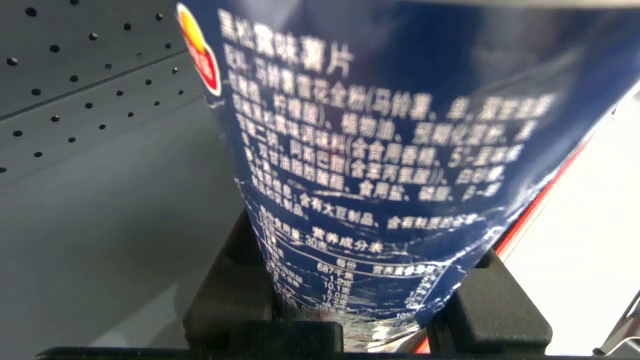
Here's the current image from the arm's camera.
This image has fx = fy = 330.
(1) What's the depth of pixel 530,221 in this frame?
Solution: Pixel 530,221 sits about 30.4 centimeters away.
